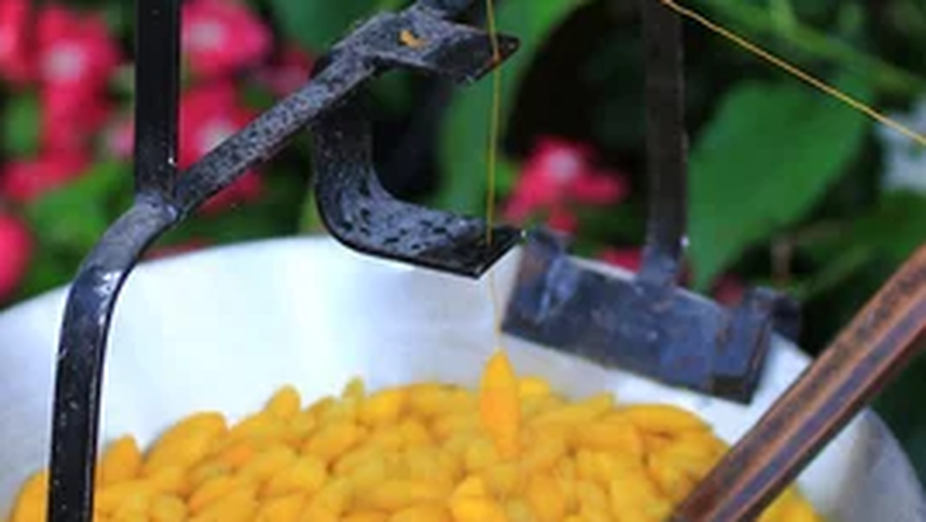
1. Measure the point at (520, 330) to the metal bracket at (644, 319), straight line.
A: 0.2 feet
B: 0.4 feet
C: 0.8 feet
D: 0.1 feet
A
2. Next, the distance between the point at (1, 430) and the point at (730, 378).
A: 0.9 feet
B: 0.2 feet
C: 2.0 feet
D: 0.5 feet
A
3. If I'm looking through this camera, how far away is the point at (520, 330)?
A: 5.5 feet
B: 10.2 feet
A
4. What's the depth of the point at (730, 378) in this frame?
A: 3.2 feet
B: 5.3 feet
B
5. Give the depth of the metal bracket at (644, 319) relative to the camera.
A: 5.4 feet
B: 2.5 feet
A
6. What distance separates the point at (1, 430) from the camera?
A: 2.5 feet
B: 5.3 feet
B
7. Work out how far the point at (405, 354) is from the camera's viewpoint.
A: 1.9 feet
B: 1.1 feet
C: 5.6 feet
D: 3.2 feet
C
